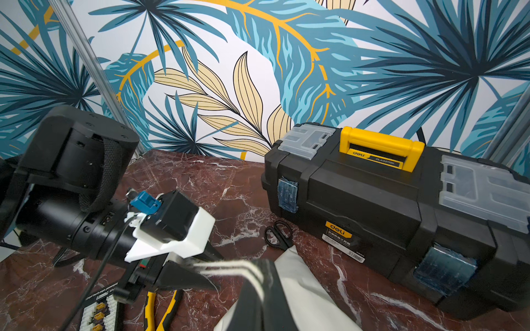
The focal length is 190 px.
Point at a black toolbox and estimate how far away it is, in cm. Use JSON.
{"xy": [424, 211], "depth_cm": 26.2}
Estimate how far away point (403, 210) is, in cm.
27.4
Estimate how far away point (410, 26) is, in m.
0.39
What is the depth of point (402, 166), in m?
0.33
